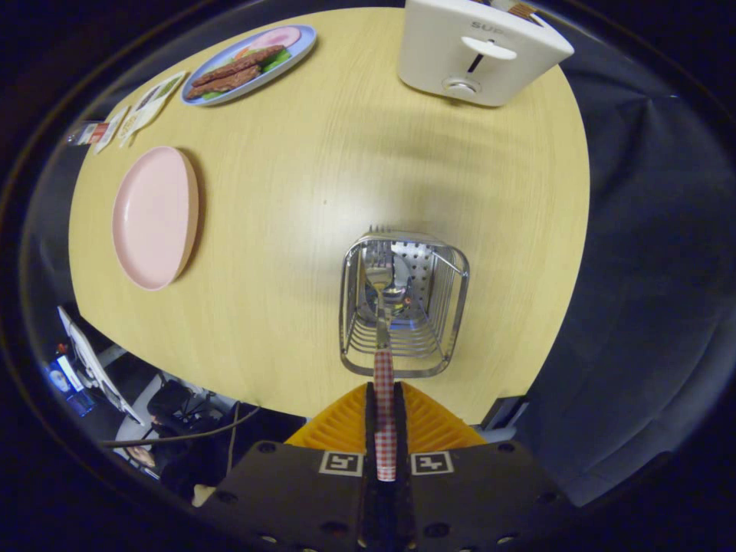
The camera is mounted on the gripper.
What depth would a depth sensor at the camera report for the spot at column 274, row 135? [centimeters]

About 21.6 centimetres

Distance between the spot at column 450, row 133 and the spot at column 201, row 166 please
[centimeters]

About 29.8 centimetres

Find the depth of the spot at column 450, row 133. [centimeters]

About 21.0 centimetres

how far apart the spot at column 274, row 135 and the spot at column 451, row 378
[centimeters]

About 40.0 centimetres

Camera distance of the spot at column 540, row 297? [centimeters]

About 24.9 centimetres

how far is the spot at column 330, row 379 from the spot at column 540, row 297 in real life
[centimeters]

About 29.3 centimetres

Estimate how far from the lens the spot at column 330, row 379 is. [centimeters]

About 29.2 centimetres

